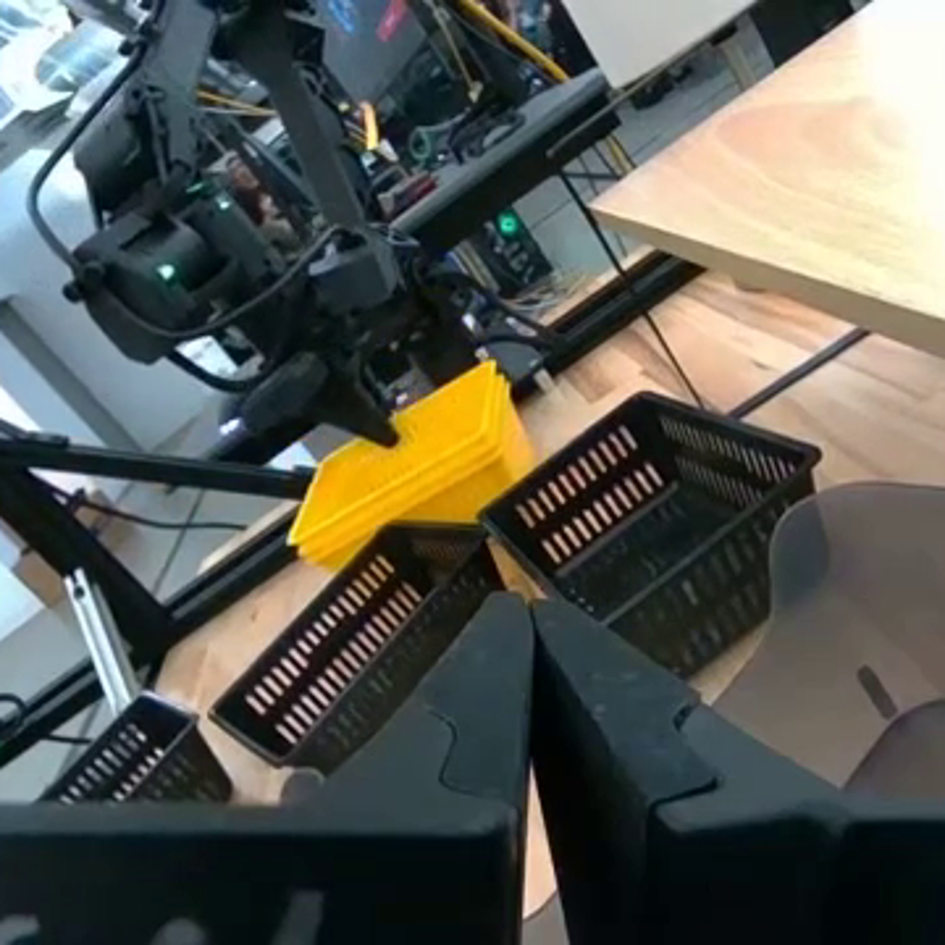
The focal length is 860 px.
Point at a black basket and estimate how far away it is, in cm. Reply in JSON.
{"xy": [329, 712], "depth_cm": 40.9}
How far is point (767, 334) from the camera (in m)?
0.56
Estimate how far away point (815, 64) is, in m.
0.37
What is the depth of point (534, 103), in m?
1.20
